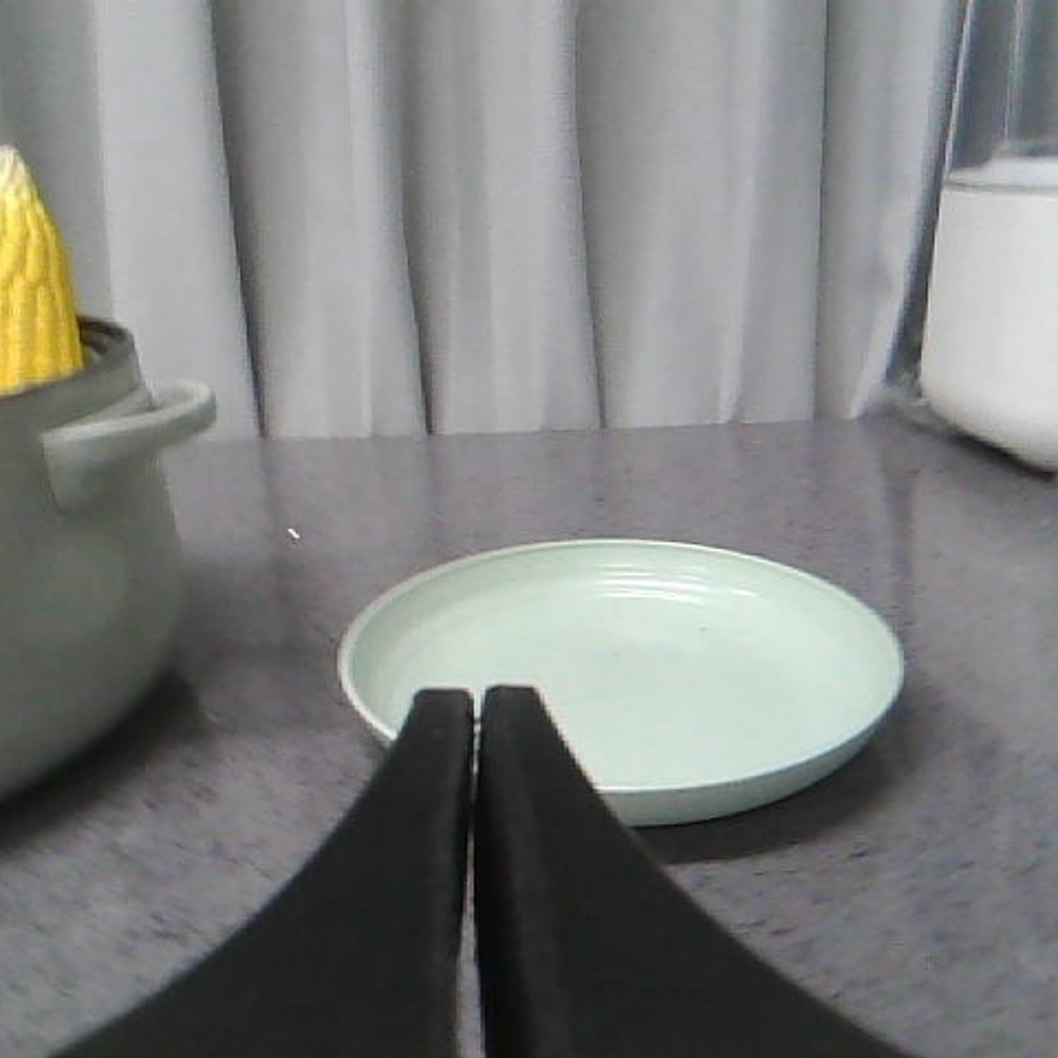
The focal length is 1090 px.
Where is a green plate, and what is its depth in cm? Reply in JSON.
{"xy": [708, 677], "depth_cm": 41.6}
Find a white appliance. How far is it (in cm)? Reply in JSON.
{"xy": [1056, 296], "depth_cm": 59.3}
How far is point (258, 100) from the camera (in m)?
0.76
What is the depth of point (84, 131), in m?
0.76
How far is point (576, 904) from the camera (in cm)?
7.6
